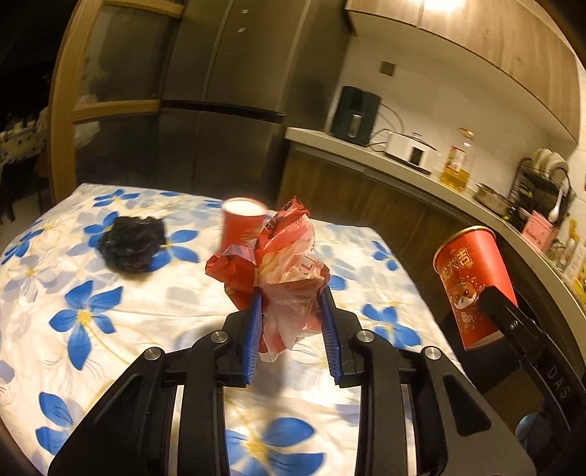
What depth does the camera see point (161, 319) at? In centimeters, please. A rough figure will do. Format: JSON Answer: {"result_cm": 19}
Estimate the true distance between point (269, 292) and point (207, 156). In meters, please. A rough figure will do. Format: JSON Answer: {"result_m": 0.93}
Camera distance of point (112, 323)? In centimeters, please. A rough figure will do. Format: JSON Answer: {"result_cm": 16}
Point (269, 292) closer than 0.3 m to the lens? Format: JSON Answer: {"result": true}
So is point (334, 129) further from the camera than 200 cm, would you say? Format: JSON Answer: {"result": false}
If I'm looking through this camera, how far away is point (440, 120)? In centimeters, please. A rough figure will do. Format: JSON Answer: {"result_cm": 98}
